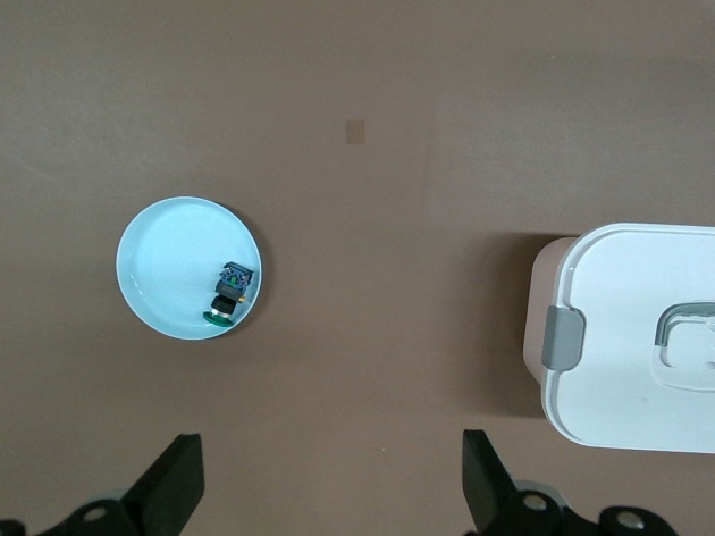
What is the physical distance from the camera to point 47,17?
54.3 cm

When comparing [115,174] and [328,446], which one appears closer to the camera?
[115,174]

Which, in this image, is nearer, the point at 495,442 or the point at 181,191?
the point at 181,191

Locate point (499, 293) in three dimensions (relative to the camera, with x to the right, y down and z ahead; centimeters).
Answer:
(19.1, 3.4, 58.6)

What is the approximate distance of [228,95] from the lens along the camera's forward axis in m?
0.554

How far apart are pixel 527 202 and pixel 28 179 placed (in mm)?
644

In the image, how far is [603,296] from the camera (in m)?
0.436

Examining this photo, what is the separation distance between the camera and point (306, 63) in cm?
54.8

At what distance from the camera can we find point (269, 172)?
1.855 ft

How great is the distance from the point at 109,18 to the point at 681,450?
81.4 centimetres

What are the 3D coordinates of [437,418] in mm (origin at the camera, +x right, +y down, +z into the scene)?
(112, 210, 608)

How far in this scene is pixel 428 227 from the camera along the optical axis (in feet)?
1.885

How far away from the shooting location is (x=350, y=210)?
57.2 cm

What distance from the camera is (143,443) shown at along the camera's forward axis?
0.613 m

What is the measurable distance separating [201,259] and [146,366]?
16.8 cm

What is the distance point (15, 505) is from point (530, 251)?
31.55 inches

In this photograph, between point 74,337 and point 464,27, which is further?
point 74,337

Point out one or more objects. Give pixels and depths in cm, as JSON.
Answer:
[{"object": "table", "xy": [331, 490], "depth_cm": 62.3}]
